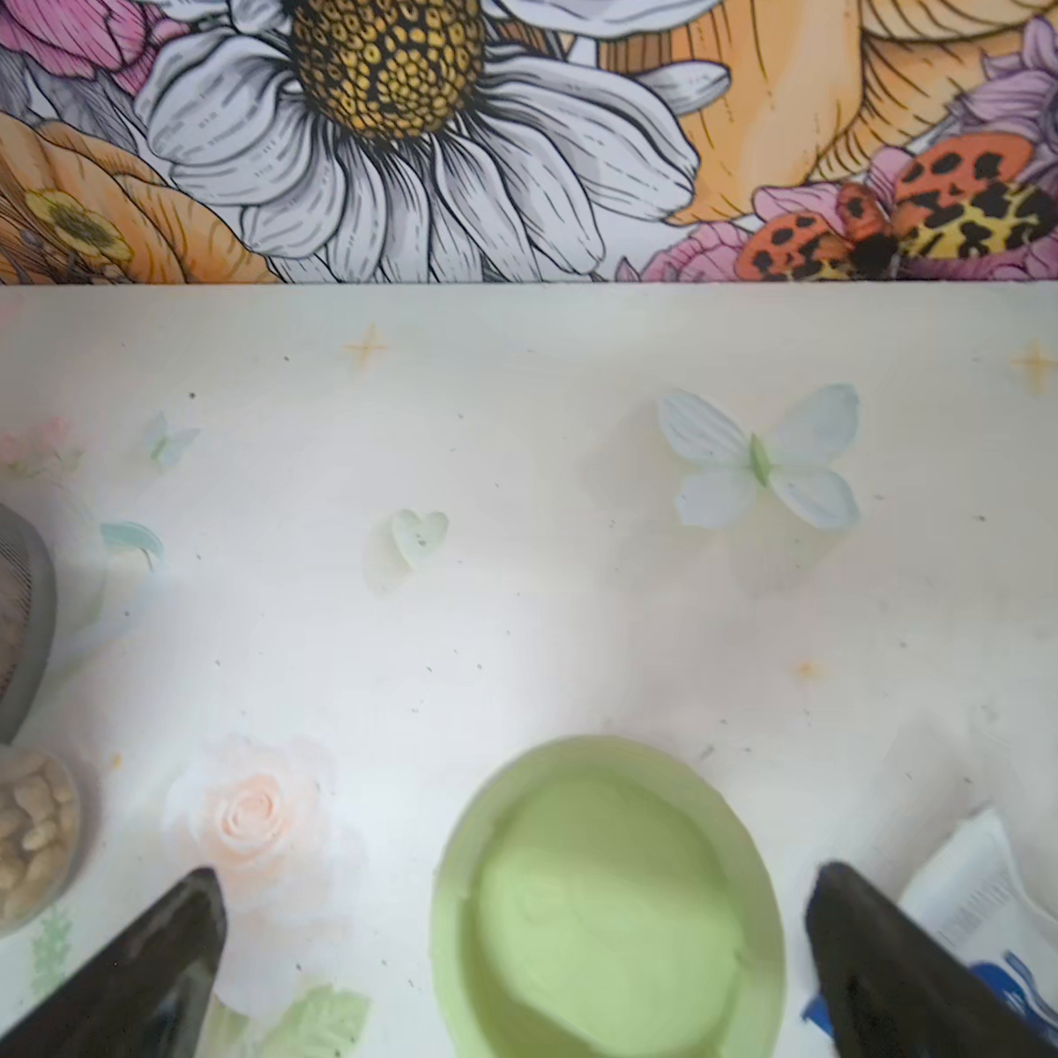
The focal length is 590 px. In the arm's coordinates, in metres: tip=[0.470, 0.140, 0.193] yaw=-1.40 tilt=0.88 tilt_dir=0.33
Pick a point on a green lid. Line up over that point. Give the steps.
Green lid: at (609, 906)
Going straight down, the gripper lands at: (560, 867)
Error right in the image ≈ 0.012 m
Error up in the image ≈ -0.007 m
Image right, in the arm's axes = (cos(yaw), sin(yaw)) = (cos(-1.40), sin(-1.40)) = (0.170, -0.985)
Image up, in the arm's axes = (-sin(yaw), cos(yaw)) = (0.985, 0.170)
Move = error right * image right + error up * image up = 0.012 * (0.170, -0.985) + (-0.007) * (0.985, 0.170) = (-0.005, -0.013) m
Goal = tip + move = (0.470, 0.140) + (-0.005, -0.013) = (0.465, 0.127) m
Distance to move = sqrt((-0.005)^2 + (-0.013)^2) = 0.014 m
Lined up to begin with (within 0.02 m)? 0.014 < 0.02, so yes
